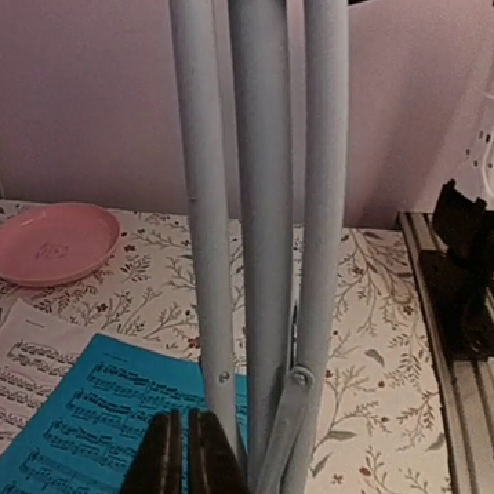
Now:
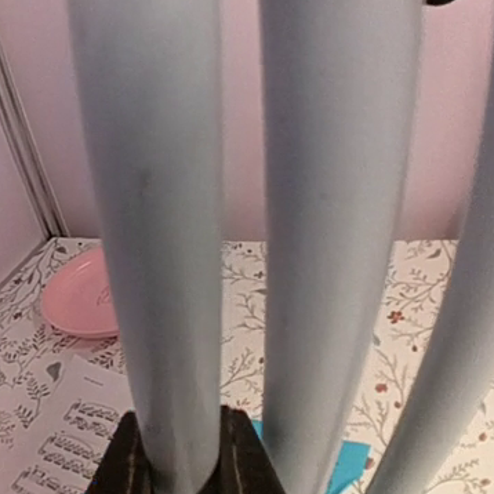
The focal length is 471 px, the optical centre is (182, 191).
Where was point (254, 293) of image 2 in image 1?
[181, 257]
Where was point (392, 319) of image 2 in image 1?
hidden
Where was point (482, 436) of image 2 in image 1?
[381, 384]
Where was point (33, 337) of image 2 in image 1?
out of view
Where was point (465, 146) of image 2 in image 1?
[378, 149]
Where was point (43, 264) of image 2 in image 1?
out of view
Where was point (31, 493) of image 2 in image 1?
out of view
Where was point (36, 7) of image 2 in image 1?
out of view
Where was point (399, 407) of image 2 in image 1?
hidden
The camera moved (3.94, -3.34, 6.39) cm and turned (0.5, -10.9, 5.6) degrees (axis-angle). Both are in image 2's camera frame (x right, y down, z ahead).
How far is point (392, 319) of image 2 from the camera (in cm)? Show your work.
Match in image 1: hidden, so can't triangulate
Depth by eye ~ 45.5 cm
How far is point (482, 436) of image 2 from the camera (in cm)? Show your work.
Match in image 1: (381, 384)
Lens distortion: too large to triangulate
Depth by eye ~ 30.0 cm
